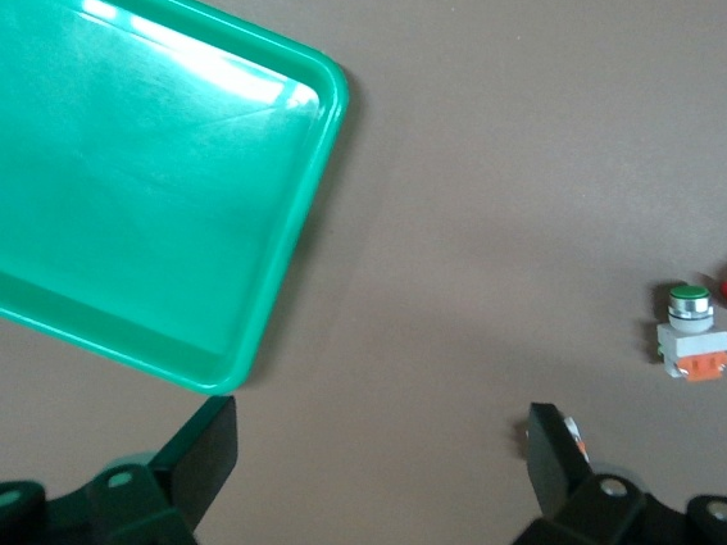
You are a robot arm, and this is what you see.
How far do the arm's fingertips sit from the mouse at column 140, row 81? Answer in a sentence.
I can't see the mouse here.

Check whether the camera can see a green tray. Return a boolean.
true

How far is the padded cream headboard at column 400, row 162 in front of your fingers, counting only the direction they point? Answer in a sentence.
The camera can't see the padded cream headboard from here.

